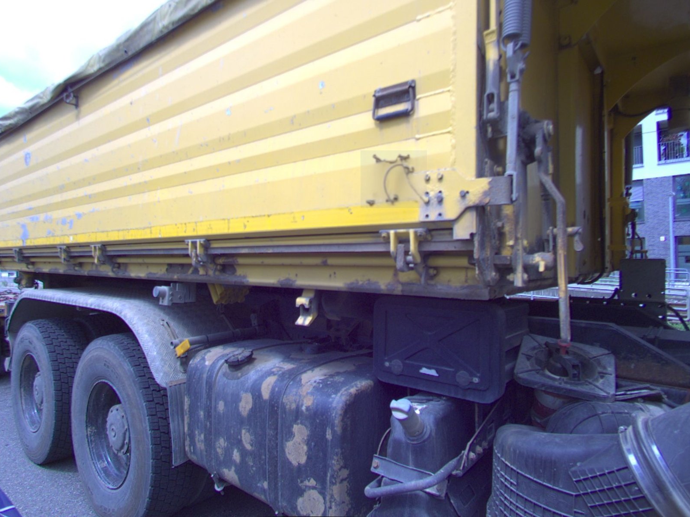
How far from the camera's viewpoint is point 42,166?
275cm

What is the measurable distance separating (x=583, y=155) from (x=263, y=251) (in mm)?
1036

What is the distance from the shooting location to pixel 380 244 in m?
1.50

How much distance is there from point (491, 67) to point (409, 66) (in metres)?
0.19

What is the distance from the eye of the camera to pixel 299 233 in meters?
1.49

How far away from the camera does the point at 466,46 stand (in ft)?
3.52

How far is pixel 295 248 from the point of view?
4.86 feet

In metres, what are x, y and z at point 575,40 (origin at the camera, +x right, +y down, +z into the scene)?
(0.60, -0.55, 1.18)

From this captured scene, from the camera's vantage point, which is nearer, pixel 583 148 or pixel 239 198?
pixel 583 148

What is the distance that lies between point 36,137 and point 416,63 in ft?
9.56

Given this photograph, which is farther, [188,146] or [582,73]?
[188,146]

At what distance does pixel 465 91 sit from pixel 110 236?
2031 mm

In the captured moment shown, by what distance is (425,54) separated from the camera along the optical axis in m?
1.14

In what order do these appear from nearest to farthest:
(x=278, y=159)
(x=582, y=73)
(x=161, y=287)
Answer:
(x=582, y=73)
(x=278, y=159)
(x=161, y=287)

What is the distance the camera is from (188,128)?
1603 millimetres

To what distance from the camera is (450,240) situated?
1.16m

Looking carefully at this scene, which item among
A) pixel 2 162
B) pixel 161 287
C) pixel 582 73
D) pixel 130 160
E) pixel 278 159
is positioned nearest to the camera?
pixel 582 73

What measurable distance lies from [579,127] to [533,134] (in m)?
0.21

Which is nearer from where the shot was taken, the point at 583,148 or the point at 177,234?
the point at 583,148

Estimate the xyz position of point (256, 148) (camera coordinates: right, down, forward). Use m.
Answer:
(-0.39, -0.46, 1.84)

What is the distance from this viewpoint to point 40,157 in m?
2.79

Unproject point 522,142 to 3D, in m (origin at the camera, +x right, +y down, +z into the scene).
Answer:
(0.52, -0.33, 1.31)

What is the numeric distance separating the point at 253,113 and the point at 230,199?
1.48 feet
